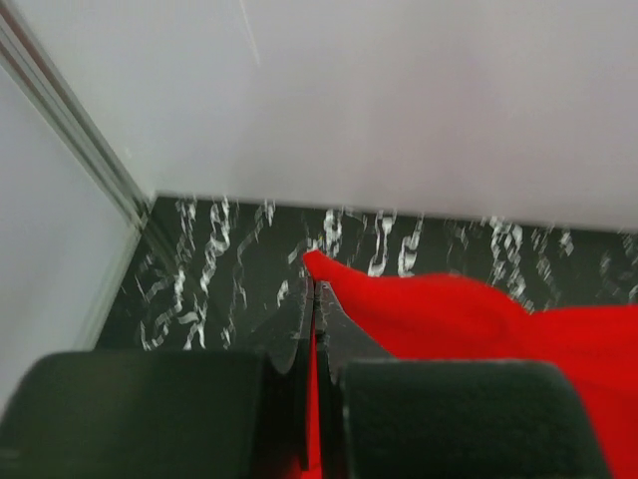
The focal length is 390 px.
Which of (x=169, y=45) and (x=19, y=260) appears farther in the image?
(x=19, y=260)

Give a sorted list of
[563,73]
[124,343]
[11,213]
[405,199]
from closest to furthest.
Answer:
[563,73] < [11,213] < [124,343] < [405,199]

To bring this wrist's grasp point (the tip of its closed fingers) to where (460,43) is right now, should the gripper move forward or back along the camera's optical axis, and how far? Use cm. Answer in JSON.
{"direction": "forward", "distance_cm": 18.3}

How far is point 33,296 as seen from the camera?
43.0cm

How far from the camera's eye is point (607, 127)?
389 millimetres

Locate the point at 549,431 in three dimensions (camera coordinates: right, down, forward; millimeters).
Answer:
(18, 15, 30)

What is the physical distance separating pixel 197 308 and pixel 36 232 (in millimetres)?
196

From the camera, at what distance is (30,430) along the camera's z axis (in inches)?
1.18

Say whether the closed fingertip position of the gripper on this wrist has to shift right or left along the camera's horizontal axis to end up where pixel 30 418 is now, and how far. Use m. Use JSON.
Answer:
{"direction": "left", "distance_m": 0.021}

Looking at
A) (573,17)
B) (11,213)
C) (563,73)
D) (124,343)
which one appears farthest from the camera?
(124,343)

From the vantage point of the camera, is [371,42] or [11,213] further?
[11,213]

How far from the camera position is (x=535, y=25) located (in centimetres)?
31.2

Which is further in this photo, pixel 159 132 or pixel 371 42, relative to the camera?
pixel 159 132

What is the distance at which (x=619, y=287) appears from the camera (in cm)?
48.4

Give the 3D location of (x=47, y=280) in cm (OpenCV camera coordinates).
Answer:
(-31.9, 4.4, 44.9)

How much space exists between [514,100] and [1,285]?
54.4 cm

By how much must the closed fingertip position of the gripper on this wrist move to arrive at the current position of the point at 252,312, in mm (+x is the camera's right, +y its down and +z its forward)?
(-82, 67, 333)

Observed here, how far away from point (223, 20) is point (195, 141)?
17.0cm

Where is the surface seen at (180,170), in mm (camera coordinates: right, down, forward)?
(-191, -100, 531)

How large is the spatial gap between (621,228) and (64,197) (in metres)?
0.723

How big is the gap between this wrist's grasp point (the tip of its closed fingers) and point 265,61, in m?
0.298

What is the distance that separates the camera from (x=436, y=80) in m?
0.366

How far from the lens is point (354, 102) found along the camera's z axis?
39.9cm

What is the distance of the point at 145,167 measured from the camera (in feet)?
1.750

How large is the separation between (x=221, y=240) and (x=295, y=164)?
15.0 centimetres

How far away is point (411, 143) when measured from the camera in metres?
0.439

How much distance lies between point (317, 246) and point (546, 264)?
0.992 feet
